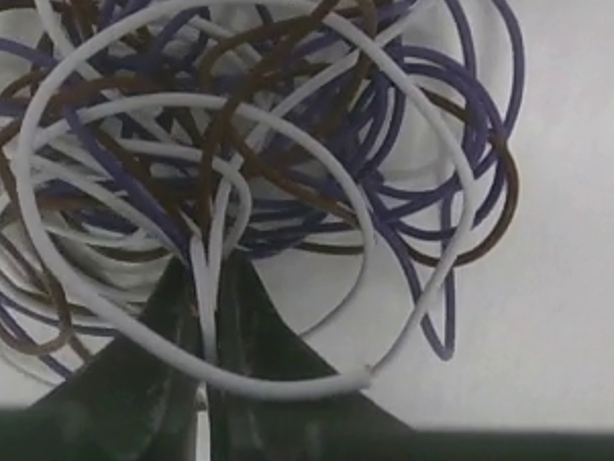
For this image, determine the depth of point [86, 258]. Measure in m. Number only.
0.157

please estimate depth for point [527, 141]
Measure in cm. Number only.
15.6

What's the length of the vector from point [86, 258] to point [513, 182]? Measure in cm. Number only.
8.4

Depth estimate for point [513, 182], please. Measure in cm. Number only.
15.4

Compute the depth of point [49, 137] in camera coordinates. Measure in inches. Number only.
5.2

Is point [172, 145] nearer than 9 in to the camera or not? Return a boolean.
True

